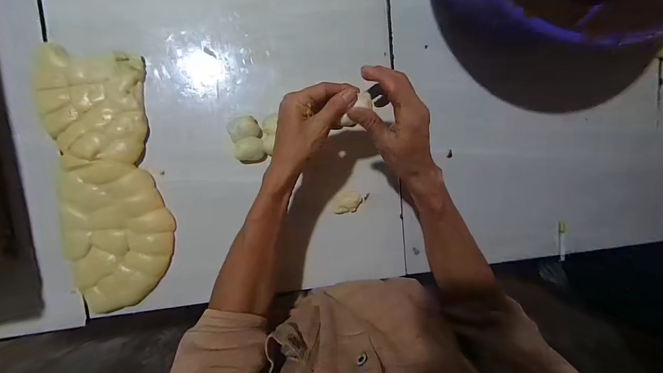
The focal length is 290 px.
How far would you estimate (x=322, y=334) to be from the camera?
347 millimetres

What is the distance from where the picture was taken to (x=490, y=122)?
0.570m

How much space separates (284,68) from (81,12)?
28.7 cm

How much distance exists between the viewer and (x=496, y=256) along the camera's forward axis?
60.7cm

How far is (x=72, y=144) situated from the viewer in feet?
1.348

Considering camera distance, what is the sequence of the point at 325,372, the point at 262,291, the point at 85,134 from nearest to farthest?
the point at 325,372, the point at 262,291, the point at 85,134

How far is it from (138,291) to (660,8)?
88.0cm

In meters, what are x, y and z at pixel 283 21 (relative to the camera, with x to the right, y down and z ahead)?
(-0.072, -0.252, 0.445)

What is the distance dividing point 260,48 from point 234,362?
416mm

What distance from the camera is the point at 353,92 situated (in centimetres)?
34.4

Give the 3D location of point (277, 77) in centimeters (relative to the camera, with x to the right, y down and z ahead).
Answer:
(-8.3, -16.9, 45.2)

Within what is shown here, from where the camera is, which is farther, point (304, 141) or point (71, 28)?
point (71, 28)

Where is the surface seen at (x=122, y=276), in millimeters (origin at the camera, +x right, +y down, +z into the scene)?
(-306, 132, 434)

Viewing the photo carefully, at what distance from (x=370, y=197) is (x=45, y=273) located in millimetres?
500

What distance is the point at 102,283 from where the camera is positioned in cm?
43.0

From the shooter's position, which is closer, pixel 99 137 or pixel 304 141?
pixel 304 141

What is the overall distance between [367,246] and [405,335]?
0.530 ft

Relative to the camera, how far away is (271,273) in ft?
1.192

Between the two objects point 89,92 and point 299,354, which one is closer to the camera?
point 299,354

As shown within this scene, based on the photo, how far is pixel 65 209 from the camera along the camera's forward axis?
1.367ft

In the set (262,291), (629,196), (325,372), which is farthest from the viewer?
(629,196)

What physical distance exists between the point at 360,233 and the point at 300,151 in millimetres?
211

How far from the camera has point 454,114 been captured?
626 millimetres
